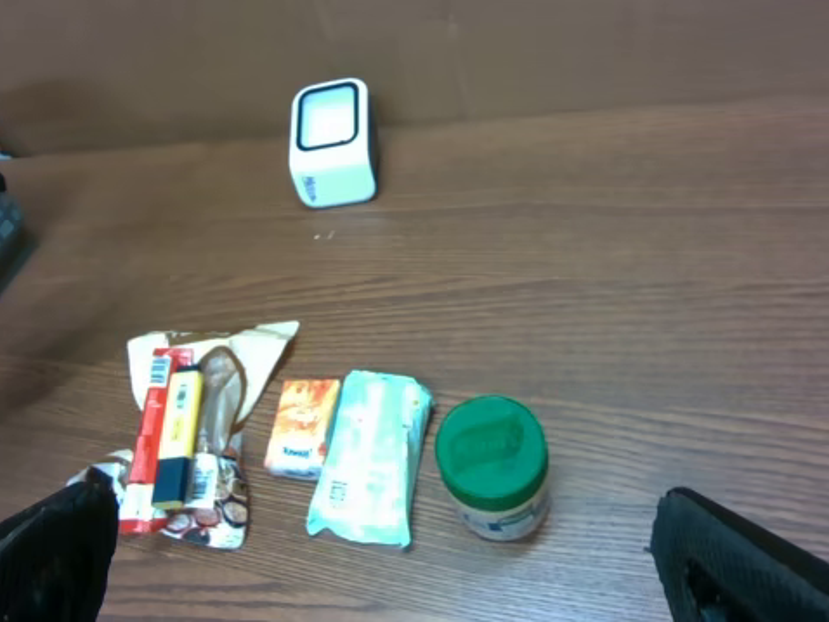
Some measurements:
(1) The teal packet near (x=366, y=482) or the green can near (x=489, y=446), which one's closer?
Solution: the green can
(2) Measure the orange packet near (x=309, y=395) for me, longest side. [inches]
Solution: 3.1 inches
(3) How wide does the hand have to open to take the green can near (x=489, y=446) in inches?
Solution: 2.4 inches
(4) how long the teal packet near (x=366, y=482) is in inches?
Solution: 4.8 inches
(5) What's the grasp width for the teal packet near (x=366, y=482) in inches?
Solution: 2.6 inches
(6) How long do you think the green can near (x=489, y=446) is in inches?
Solution: 3.6 inches
